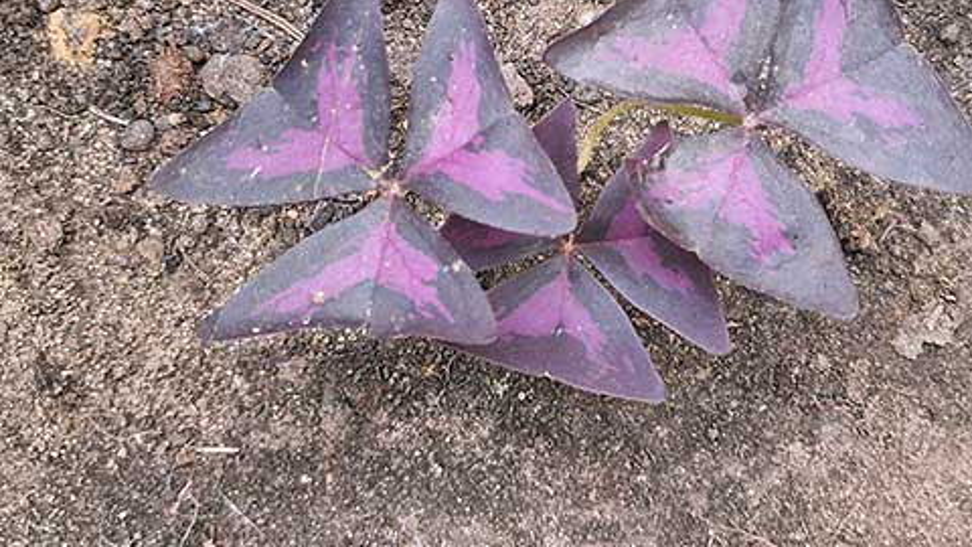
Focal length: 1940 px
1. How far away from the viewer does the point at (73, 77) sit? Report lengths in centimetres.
37.4
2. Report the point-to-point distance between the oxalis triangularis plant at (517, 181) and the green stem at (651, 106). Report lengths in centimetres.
4.1
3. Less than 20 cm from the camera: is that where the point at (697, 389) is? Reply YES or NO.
NO
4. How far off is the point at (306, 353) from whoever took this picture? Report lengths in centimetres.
36.2
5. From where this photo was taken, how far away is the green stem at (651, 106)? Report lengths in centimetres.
34.4
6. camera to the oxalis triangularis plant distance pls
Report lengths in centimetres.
31.2
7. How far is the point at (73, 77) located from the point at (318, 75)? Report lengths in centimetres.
7.4
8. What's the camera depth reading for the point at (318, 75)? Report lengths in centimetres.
32.4
